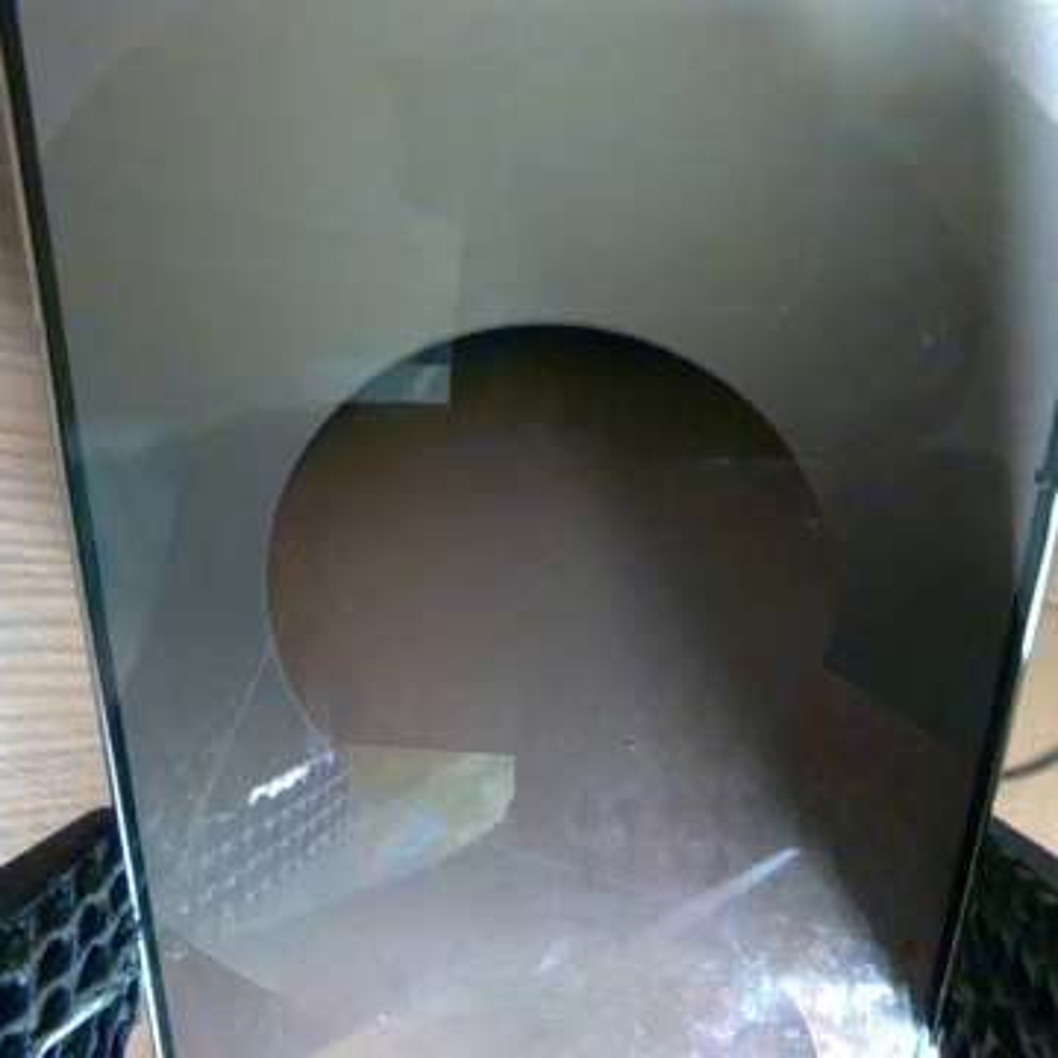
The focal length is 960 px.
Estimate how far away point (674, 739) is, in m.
0.085
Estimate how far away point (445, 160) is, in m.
0.071
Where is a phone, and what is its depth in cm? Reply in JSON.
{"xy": [571, 298], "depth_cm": 7.5}
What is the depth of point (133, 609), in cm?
8.1
